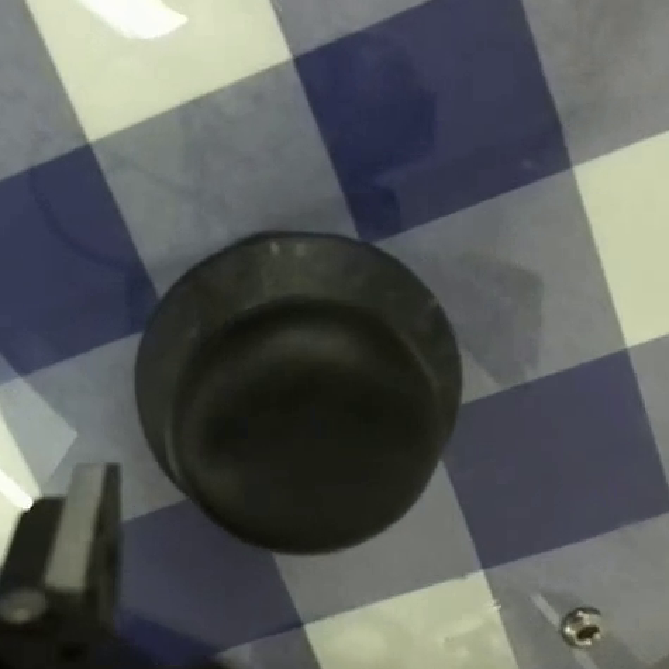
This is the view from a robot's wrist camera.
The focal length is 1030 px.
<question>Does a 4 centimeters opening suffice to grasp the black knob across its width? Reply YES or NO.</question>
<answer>NO.</answer>
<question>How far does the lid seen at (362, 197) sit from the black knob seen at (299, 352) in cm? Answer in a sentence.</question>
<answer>The 3D distance between the black knob seen at (299, 352) and the lid seen at (362, 197) comes to 5.7 centimeters.</answer>
